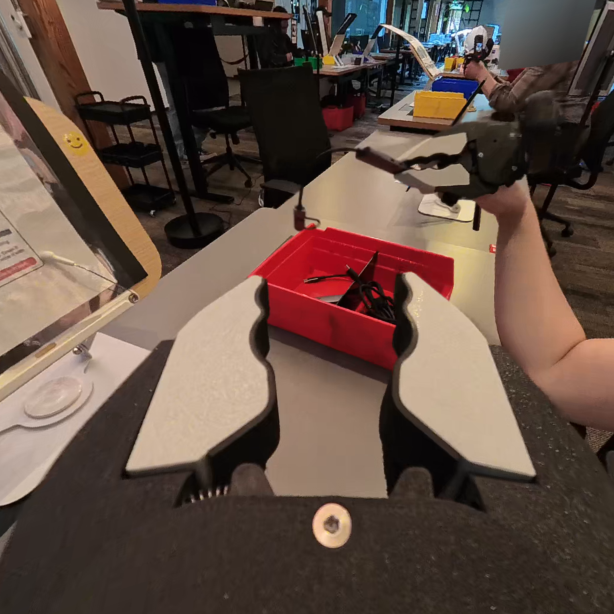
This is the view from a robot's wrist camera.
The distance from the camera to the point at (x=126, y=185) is 275.8 centimetres.
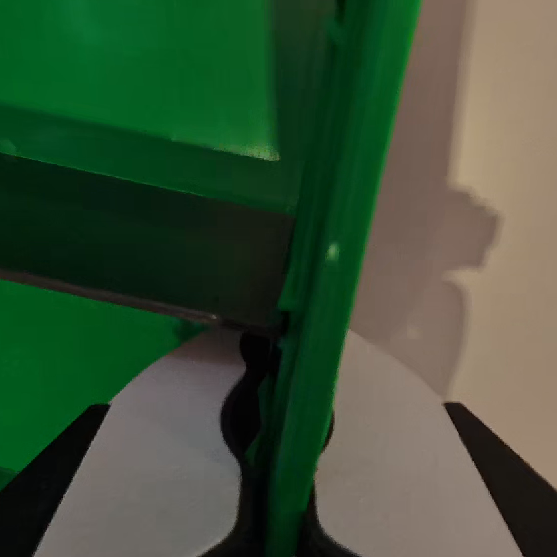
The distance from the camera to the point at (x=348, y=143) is 6.6 centimetres.
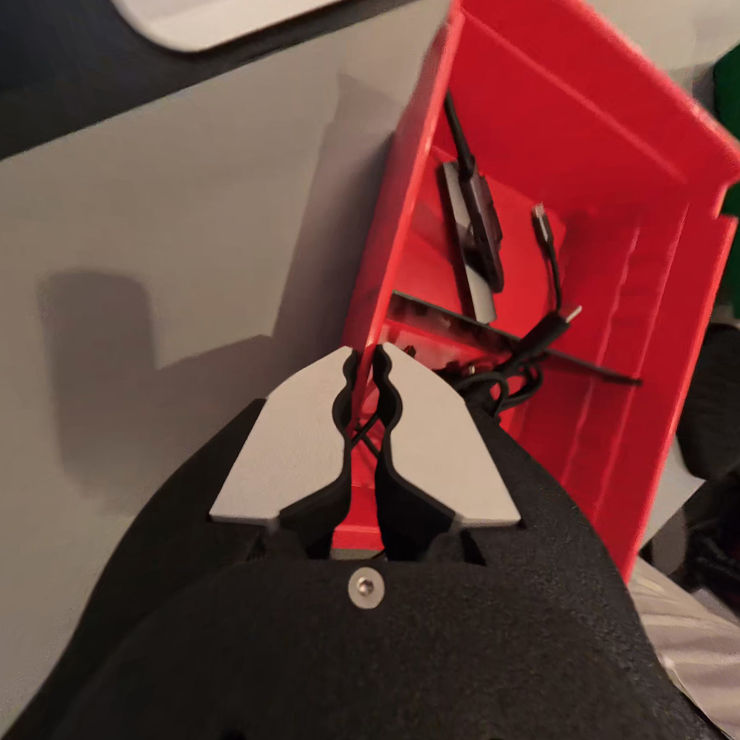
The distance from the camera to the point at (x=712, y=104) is 32.0 centimetres.
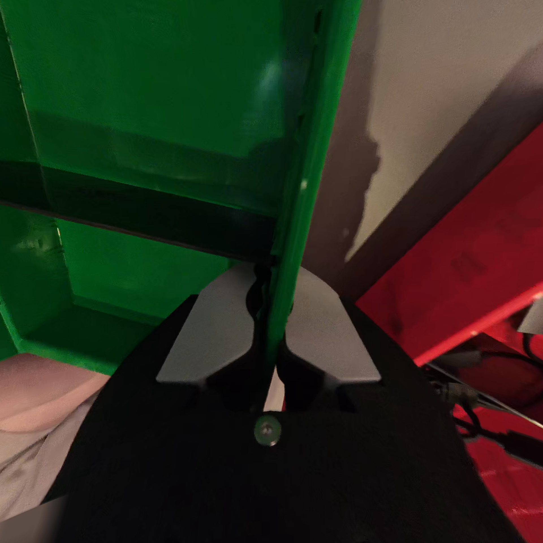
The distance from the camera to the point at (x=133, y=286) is 19.8 centimetres.
